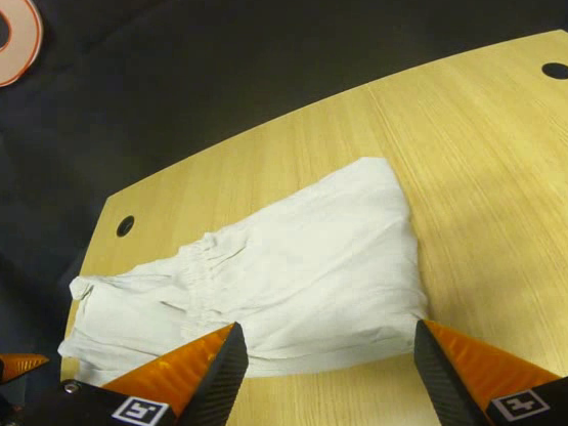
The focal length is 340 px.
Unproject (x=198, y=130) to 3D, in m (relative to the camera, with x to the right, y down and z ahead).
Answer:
(-0.175, -0.183, 0.621)

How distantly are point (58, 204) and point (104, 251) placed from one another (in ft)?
0.762

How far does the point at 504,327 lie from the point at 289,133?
49.6cm

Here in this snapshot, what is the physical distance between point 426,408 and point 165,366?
0.765ft

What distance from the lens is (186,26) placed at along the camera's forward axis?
1.320ft

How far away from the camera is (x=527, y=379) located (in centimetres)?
7.4

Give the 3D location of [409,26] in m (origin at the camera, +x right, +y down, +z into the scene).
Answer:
(0.199, -0.345, 0.424)

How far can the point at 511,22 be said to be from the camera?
393 mm

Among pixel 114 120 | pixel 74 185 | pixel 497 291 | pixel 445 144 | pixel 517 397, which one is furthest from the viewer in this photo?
pixel 74 185

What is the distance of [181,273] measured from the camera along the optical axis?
0.389 meters

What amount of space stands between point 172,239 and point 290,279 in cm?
31.7

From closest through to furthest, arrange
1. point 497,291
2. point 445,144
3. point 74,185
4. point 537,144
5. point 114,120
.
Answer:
point 497,291
point 537,144
point 445,144
point 114,120
point 74,185

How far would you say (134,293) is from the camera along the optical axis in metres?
0.454

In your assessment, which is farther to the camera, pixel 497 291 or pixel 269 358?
pixel 269 358

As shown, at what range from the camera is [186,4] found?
367 mm

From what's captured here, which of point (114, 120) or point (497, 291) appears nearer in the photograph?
point (497, 291)

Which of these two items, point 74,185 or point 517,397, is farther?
point 74,185

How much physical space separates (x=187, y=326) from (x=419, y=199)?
32.0 centimetres

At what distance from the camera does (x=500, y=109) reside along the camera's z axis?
0.369 m

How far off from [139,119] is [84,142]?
154mm

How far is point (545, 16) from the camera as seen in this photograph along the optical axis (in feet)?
1.192

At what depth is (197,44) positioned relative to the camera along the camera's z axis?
435mm

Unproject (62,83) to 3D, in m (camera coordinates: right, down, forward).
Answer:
(-0.407, -0.247, 0.446)
